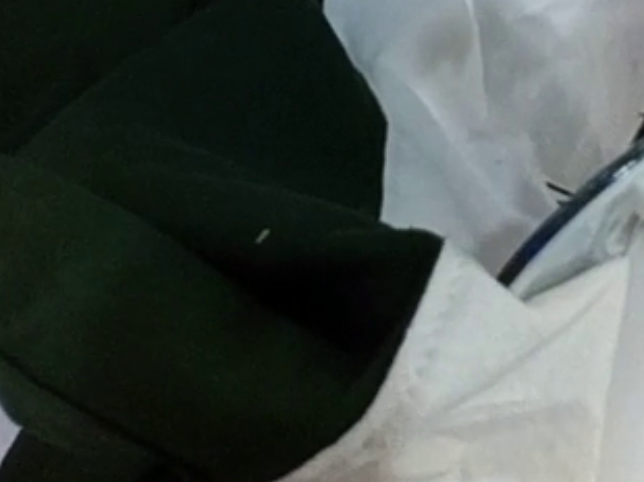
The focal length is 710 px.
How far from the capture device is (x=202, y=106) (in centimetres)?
19.9

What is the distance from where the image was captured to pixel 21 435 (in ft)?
0.65

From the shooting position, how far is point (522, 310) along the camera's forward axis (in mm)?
90

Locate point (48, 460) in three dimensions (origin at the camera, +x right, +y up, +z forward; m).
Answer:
(-0.082, -0.066, 0.196)

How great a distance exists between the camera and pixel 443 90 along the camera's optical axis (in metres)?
0.25

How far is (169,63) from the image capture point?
19.7cm

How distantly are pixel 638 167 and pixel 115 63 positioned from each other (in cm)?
16.9

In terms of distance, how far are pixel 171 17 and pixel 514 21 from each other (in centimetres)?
13.4

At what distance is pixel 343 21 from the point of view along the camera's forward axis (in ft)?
0.79

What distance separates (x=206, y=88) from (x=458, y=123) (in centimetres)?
9.9

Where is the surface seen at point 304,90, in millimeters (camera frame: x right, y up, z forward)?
(-6, 47, 218)

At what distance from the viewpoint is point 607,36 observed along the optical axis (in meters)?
0.28

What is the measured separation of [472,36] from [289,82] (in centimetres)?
8.4

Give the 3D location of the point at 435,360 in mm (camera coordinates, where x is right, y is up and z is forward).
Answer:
(14, -15, 87)

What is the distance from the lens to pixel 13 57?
20.5cm

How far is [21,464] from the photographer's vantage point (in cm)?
19.7

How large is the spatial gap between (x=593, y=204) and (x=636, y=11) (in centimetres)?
24.6
